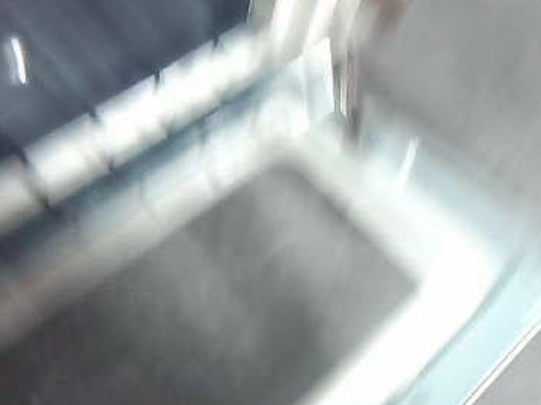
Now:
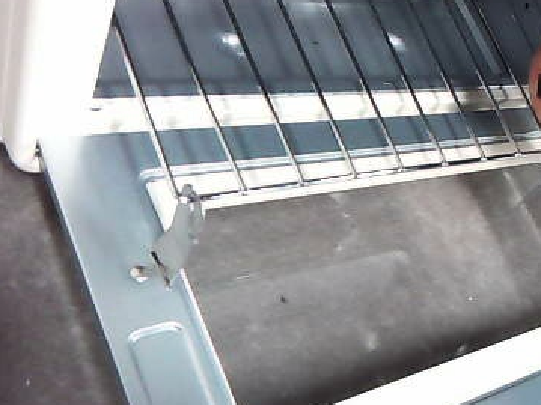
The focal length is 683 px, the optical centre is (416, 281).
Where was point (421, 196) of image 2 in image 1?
[139, 270]
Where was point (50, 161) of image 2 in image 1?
out of view
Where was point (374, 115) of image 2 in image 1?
out of view
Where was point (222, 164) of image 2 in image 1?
out of view
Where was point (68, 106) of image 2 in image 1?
out of view
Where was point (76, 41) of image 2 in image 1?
out of view
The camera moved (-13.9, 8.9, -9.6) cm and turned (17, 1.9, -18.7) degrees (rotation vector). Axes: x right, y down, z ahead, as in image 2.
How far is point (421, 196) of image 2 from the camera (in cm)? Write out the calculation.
Match in image 1: (139, 270)
Lens distortion: small
With the camera's turn undone = (139, 270) rotated by (-17, -1.9, 18.7) degrees = (92, 378)
Disparity in x = 92 − 421 = -329 px
Pixels from centre = 92 − 416 = -324 px
Depth = (focal length × move right − pixels from centre × move ahead) / disparity = (683 × (-13.9) − (-324) × (-9.6)) / (-329) = (-9493.7 − 3110.4) / (-329) = -12604.1 / (-329) = 38.3 cm
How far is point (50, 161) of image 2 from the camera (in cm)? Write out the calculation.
Match in image 1: out of view, so can't triangulate
Estimated depth ≈ 24.1 cm
